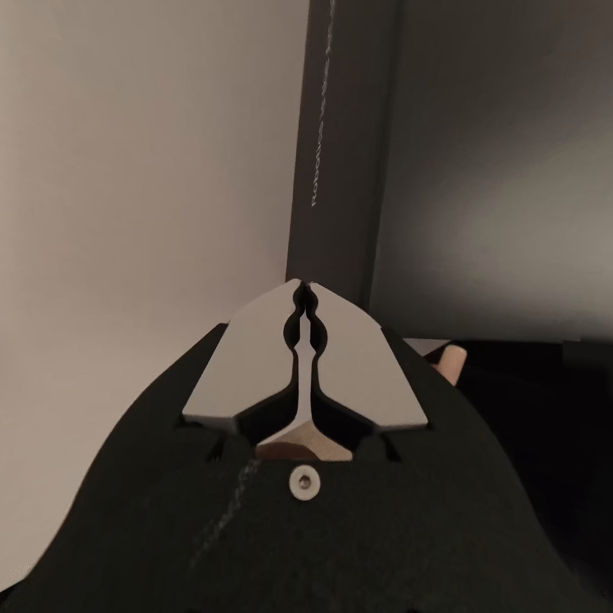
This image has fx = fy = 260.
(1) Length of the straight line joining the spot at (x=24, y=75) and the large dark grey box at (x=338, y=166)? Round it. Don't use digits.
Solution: Twenty-nine centimetres
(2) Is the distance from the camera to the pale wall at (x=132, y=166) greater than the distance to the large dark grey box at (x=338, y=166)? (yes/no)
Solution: Yes
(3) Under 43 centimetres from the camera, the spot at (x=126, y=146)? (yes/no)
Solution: Yes
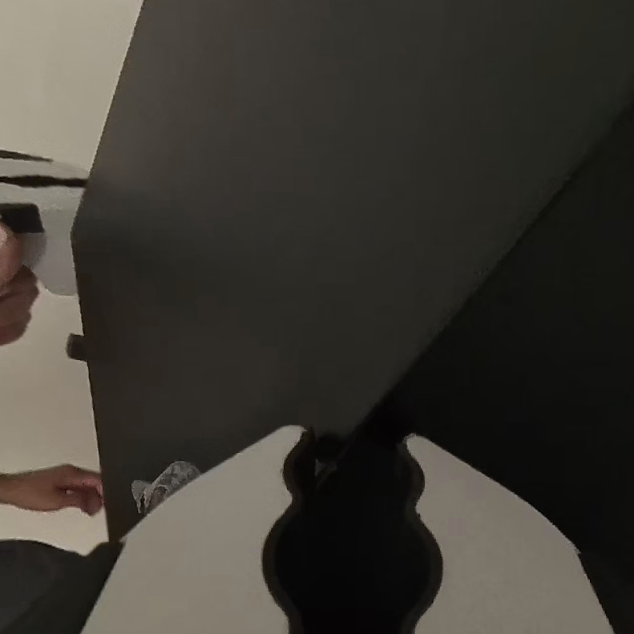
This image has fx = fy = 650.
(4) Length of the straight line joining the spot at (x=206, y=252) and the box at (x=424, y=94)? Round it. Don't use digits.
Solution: Ten centimetres
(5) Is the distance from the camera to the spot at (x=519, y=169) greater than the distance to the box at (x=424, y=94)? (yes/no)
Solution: No
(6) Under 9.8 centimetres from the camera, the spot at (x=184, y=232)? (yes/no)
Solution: No
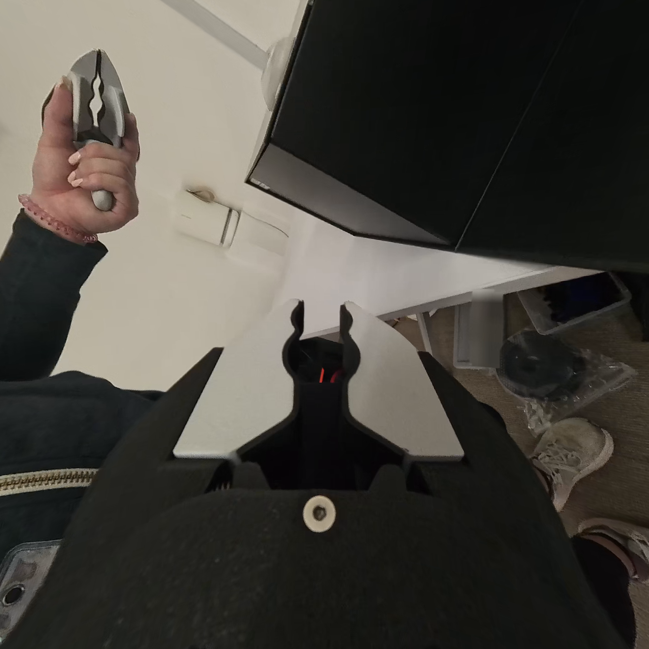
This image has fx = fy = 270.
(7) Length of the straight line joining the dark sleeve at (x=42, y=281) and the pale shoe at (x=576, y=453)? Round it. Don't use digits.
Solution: One hundred eight centimetres
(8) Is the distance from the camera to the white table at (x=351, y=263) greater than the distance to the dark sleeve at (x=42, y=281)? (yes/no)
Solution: Yes
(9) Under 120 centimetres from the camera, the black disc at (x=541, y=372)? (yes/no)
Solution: Yes
